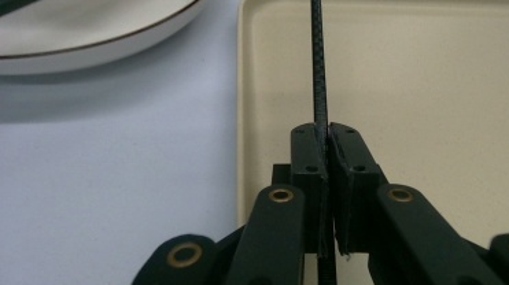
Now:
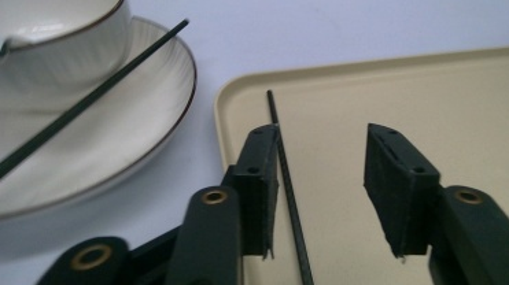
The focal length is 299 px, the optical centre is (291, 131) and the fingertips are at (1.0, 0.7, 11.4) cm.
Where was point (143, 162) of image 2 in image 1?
[151, 37]
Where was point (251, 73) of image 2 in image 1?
out of view
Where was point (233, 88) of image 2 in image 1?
out of view
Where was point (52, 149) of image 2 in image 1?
[58, 24]
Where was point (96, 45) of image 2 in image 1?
out of view
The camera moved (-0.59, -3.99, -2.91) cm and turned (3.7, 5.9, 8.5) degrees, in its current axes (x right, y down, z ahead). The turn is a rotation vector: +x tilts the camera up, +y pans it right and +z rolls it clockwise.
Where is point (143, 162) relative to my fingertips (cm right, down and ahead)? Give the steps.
Match in image 1: (151, 37)
Lens distortion: small
Without the rotation = (151, 37) rotated by (-3.7, -5.9, -8.5) degrees = (102, 78)
Shift in y = 78 - 162 = -84 px
Pixels from centre = 78 - 131 = -53 px
Depth = (focal length * move down - pixels from centre * move ahead) / shift = (299 * (-3.99) - (-53) * (-2.91)) / (-84) = (-1193.01 - 154.23) / (-84) = -1347.24 / (-84) = 16.0 cm
Right of the camera = (x - centre x) * depth / focal length = (143 - 291) * 16.0 / 299 = -7.9 cm
Down from the camera = (y - centre y) * depth / focal length = (162 - 131) * 16.0 / 299 = 1.7 cm
Offset = (right, down, depth) - fingertips = (-7.9, 1.7, 16.0) - (1.0, 0.7, 11.4) = (-8.9, 1.0, 4.6) cm
Between the fingers? no
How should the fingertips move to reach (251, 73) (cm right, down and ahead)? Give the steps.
Match in image 1: out of view, so can't triangulate
Depth by eye: about 23.5 cm
Right of the camera = (x - centre x) * depth / focal length = (251 - 291) * 23.5 / 299 = -3.1 cm
Down from the camera = (y - centre y) * depth / focal length = (73 - 131) * 23.5 / 299 = -4.6 cm
Offset = (right, down, depth) - fingertips = (-3.1, -4.6, 23.5) - (1.0, 0.7, 11.4) = (-4.1, -5.3, 12.1) cm
Between the fingers? no
